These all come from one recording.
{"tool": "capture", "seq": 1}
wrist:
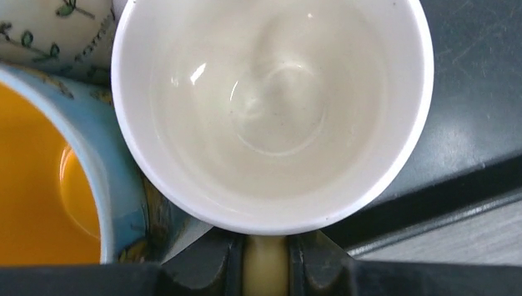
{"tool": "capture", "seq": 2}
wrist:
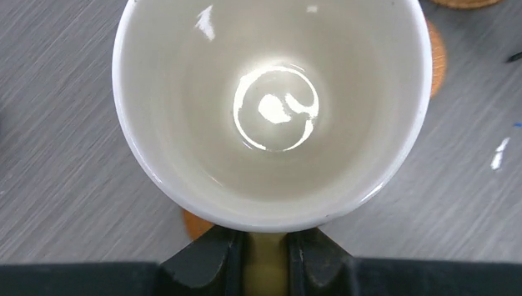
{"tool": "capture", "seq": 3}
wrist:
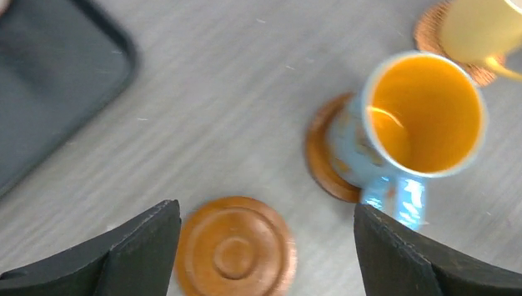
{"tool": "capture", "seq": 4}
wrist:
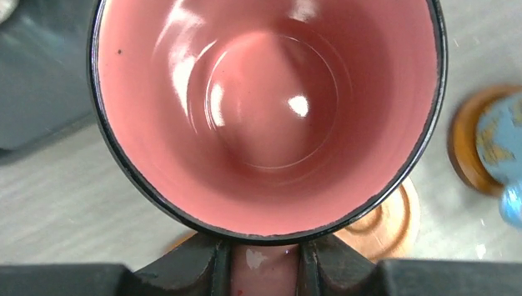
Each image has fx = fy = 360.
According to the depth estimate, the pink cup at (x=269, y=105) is 0.133 metres from the camera.
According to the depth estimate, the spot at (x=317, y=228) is 0.087 metres from the camera.
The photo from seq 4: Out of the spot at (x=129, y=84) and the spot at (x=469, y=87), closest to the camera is the spot at (x=129, y=84).
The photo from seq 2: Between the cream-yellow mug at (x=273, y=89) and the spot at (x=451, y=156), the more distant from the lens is the spot at (x=451, y=156).
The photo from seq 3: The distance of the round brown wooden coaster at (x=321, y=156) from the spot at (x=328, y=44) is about 0.121 metres.
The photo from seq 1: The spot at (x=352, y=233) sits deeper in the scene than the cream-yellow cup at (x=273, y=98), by 0.047 metres.
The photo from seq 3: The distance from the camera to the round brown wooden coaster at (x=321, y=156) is 0.344 metres.
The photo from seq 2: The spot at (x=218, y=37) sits 0.126 metres from the camera.
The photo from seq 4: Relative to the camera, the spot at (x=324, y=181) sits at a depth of 0.107 metres.
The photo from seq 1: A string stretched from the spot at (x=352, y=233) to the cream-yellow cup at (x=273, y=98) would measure 0.089 metres.
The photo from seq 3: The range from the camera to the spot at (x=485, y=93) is 0.377 metres.
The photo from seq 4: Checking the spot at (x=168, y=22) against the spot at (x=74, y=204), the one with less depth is the spot at (x=168, y=22).
